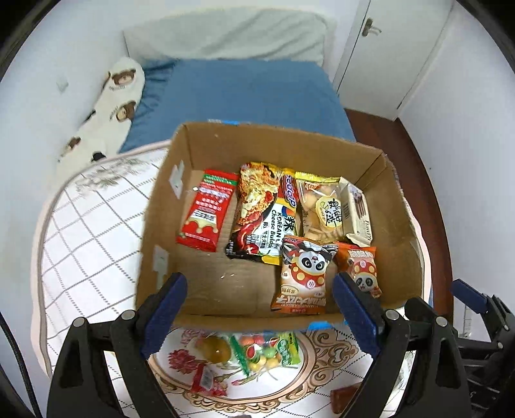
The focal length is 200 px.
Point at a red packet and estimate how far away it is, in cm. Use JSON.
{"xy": [201, 230], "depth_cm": 27.4}
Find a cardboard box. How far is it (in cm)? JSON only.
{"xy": [229, 294], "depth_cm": 25.2}
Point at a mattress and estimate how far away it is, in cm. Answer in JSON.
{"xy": [285, 93], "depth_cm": 92.9}
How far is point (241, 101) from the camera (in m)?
0.88
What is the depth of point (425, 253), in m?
0.33
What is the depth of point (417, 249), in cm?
20.9
